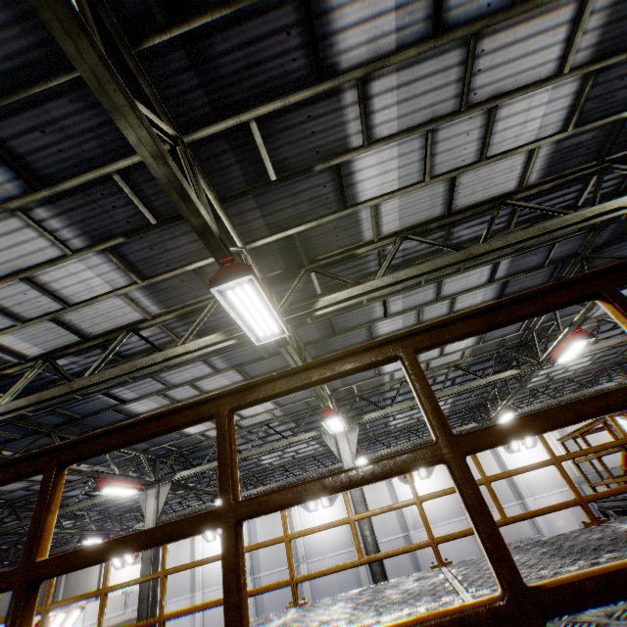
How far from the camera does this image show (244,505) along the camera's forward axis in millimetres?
1370

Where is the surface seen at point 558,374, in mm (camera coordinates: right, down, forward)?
(13320, 3323, 17016)

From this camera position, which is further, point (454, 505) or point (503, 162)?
point (454, 505)

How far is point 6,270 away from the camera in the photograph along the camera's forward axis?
192 inches

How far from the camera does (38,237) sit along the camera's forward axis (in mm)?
4562

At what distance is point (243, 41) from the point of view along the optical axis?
11.0ft

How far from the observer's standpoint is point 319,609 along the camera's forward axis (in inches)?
140

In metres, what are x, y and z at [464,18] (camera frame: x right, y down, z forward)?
(1.76, -3.43, 3.64)

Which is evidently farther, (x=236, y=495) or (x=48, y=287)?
(x=48, y=287)

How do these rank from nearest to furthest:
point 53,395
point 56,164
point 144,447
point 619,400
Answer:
point 619,400, point 56,164, point 53,395, point 144,447

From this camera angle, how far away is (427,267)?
5418 mm

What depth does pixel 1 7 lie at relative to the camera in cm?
281

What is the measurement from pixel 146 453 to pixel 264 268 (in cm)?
1052

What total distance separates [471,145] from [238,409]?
5.42 metres

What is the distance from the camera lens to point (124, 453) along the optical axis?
11.9 m

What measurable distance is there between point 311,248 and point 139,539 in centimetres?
509

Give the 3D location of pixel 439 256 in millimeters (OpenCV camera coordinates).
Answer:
(2784, -1268, 6934)

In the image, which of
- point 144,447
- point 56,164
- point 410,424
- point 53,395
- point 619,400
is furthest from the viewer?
point 410,424

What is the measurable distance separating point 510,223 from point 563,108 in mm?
2169

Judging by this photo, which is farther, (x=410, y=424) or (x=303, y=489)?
(x=410, y=424)

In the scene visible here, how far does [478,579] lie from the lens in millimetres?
2887

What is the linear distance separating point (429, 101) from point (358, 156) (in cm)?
114

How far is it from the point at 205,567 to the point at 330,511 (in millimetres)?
10236
